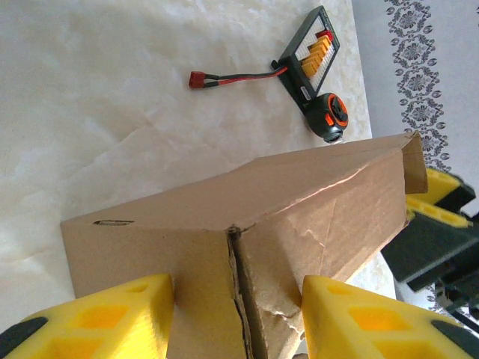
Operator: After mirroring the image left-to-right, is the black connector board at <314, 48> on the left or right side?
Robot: left
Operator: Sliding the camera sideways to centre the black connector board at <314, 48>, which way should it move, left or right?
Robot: right
